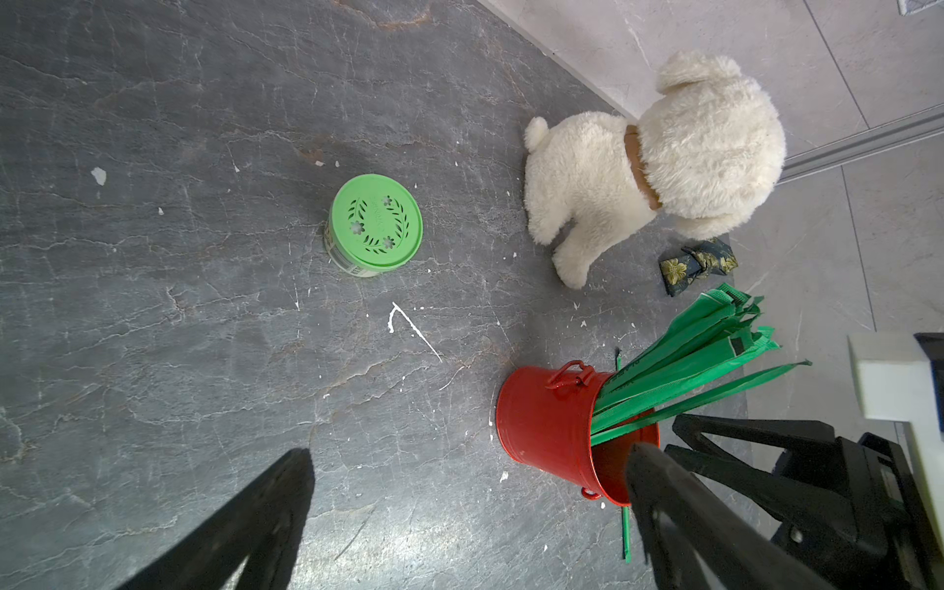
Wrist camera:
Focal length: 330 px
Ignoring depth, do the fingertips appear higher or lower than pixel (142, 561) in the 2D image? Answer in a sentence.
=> The fingertips are higher in the 2D image.
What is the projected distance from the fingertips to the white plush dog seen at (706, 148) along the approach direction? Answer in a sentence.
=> Measured along the approach axis, the fingertips are short of the white plush dog by 0.230 m.
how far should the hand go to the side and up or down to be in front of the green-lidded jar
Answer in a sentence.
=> Aiming the tool tip at the green-lidded jar without moving forward requires 0.069 m to the left and 0.017 m up.
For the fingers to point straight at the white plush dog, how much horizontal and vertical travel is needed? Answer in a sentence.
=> For a straight-on approach to the white plush dog, shift the end effector 0.196 m to the right and 0.057 m up.
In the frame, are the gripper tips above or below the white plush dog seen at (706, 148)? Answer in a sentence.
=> In the frame, the gripper tips are below the white plush dog seen at (706, 148).
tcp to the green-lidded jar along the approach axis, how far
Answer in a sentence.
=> The green-lidded jar lies ahead of the gripper tips, along the gripper axis, by 0.172 m.
